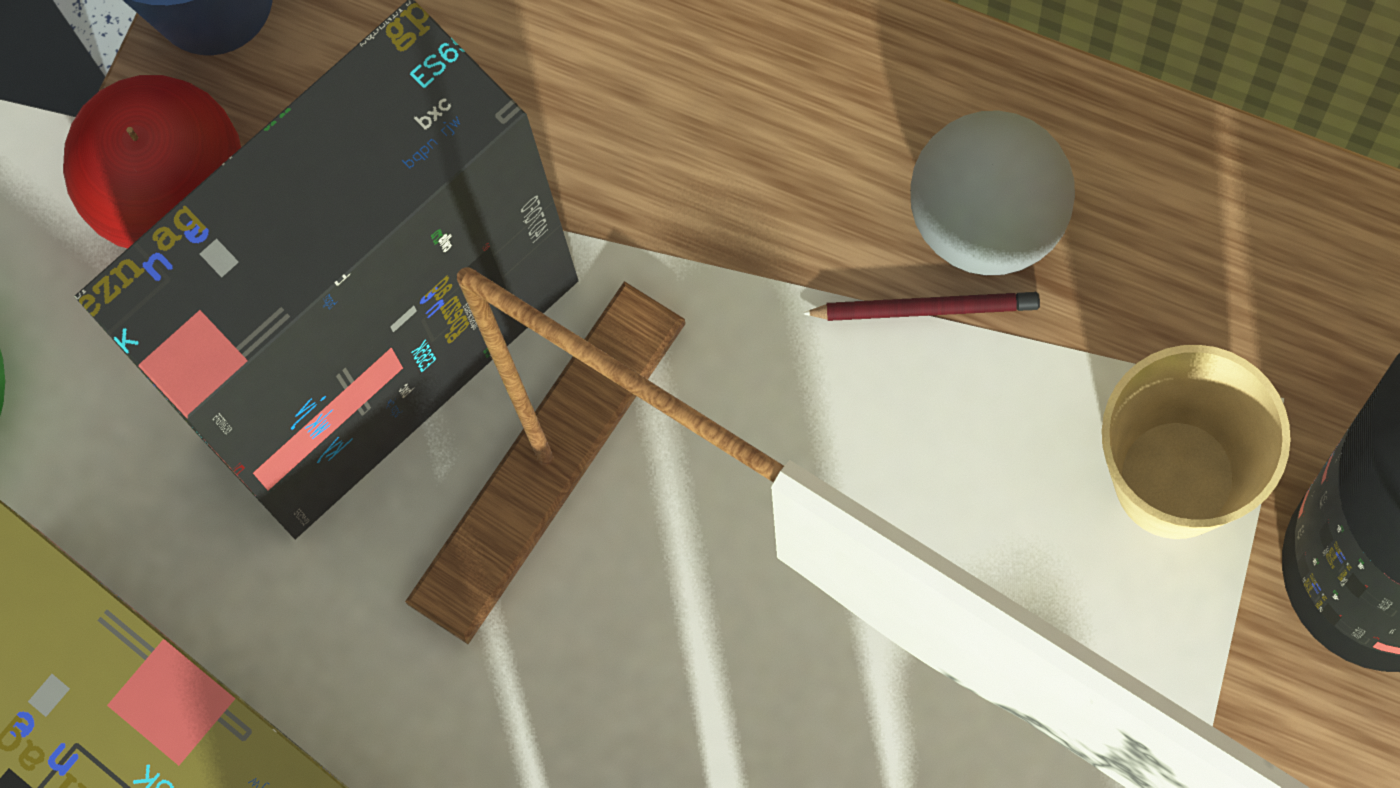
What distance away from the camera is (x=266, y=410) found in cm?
114.3

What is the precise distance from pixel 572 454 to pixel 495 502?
3.7 cm

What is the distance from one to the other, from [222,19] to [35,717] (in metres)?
0.299

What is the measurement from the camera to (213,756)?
1.196 meters

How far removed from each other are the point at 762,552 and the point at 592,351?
0.287 meters

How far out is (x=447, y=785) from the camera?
1.270 meters

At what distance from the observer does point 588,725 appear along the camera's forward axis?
127.3 centimetres

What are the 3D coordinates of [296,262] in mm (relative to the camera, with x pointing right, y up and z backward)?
(-140, 46, -1098)

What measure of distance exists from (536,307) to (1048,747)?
274mm

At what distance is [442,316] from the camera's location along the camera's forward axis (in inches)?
47.80

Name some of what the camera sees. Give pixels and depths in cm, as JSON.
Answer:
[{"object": "ball", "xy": [992, 192], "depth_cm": 125.0}, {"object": "pen", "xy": [927, 306], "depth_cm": 130.0}]

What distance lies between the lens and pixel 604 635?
1.281 m

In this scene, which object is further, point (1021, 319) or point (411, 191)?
point (1021, 319)

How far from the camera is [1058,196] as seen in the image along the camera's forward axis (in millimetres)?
1261

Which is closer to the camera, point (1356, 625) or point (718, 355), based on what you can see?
point (1356, 625)

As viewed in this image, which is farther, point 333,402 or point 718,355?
point 718,355

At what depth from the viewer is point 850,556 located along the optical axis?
40.32 inches

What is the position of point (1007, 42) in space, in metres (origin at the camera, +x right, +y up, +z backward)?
(0.130, 0.148, -1.334)
